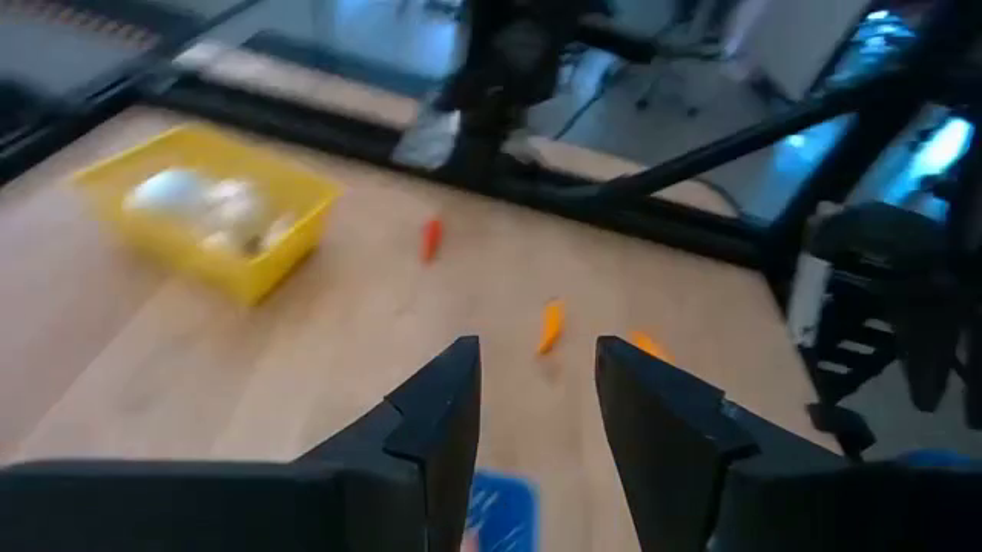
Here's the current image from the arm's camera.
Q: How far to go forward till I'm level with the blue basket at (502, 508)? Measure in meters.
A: 0.117 m
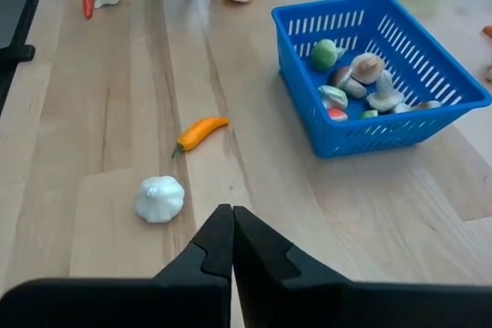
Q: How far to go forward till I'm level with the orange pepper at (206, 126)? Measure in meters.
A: 0.161 m
